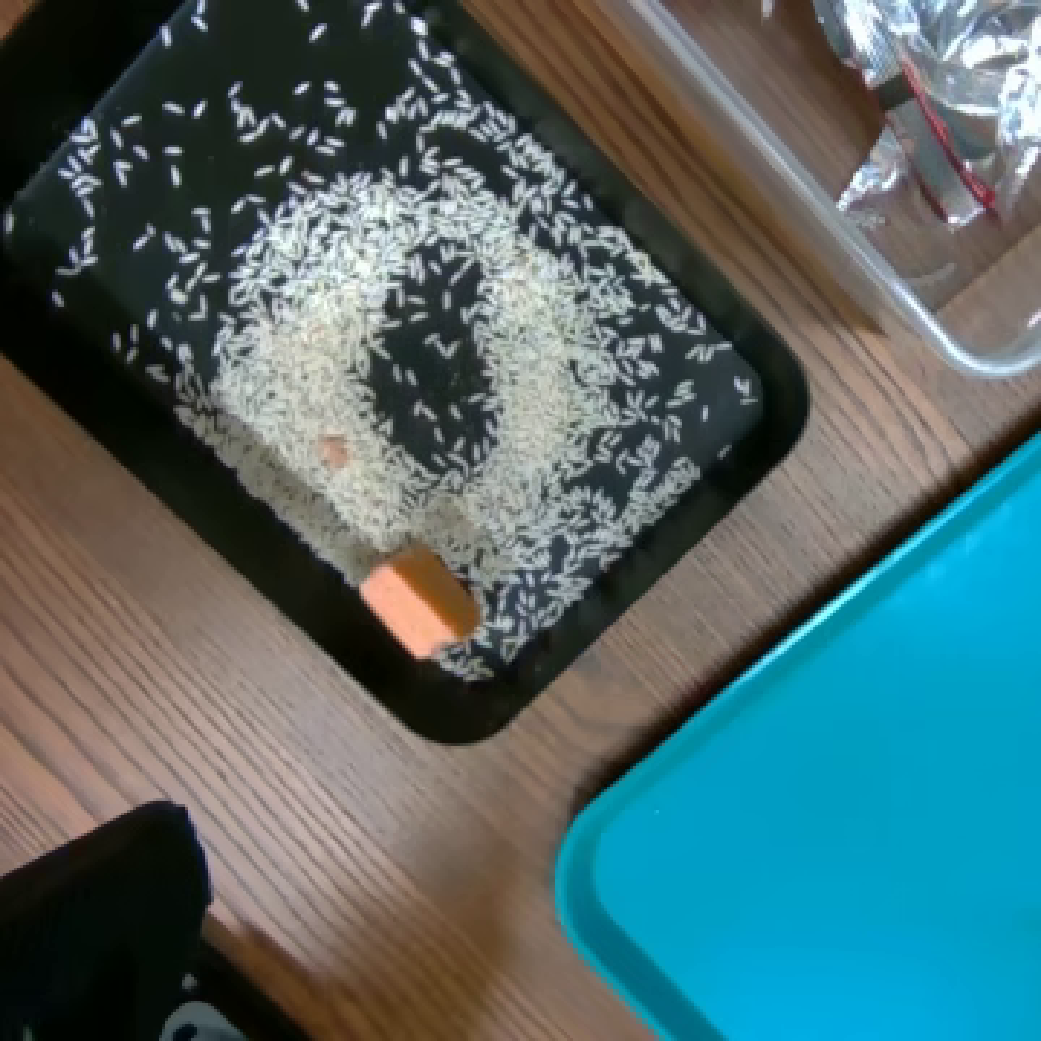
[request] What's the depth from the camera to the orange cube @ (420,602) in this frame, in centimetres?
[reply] The orange cube @ (420,602) sits about 32.3 centimetres away.
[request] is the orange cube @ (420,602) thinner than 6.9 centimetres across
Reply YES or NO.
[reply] YES.
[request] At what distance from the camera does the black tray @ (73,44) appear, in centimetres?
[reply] The black tray @ (73,44) sits about 30.7 centimetres away.
